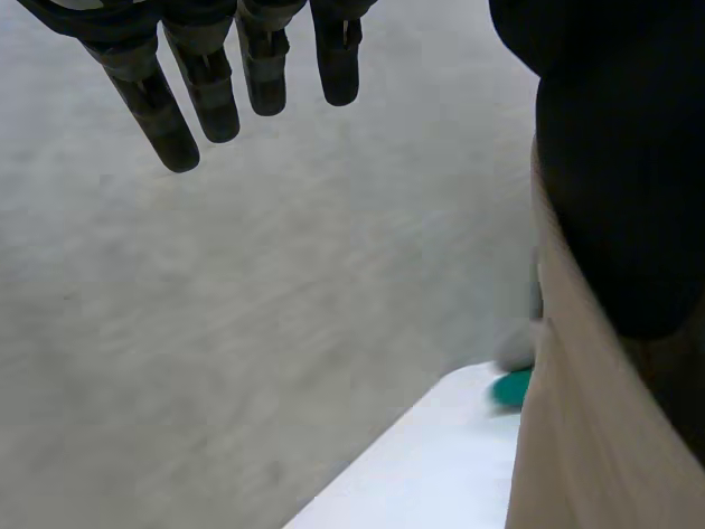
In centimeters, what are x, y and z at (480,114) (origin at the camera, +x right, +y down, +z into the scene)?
(37.5, -43.9, 128.6)

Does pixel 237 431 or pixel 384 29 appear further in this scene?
pixel 384 29

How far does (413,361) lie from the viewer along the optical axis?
881mm

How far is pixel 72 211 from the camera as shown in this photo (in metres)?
0.598

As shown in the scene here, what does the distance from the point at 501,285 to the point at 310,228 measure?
56.5 centimetres

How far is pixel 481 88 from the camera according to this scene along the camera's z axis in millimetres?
1322

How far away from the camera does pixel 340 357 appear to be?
2.569 feet

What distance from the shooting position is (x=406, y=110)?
3.506ft

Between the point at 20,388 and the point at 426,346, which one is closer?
the point at 20,388

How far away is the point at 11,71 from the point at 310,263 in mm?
514

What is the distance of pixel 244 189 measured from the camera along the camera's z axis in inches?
30.16

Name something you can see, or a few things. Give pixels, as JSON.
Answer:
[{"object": "tan cloth", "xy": [574, 433]}]

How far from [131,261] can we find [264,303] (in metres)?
0.212

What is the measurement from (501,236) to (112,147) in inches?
37.12

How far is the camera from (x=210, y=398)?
633 millimetres

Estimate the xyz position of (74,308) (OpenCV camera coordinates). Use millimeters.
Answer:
(-363, 57, 568)

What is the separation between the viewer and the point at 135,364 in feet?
1.933

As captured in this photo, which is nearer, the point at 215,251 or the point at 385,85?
the point at 215,251
